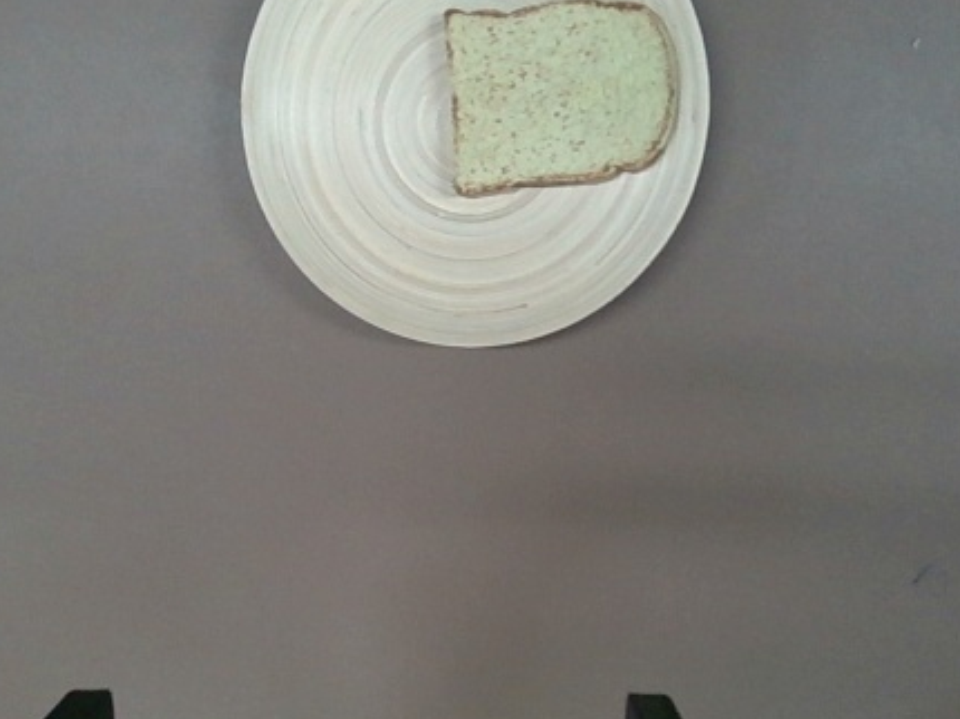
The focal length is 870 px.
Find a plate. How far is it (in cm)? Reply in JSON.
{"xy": [434, 264], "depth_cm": 60.3}
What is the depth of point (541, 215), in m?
0.589
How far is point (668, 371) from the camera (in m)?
0.624
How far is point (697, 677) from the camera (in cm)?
67.5
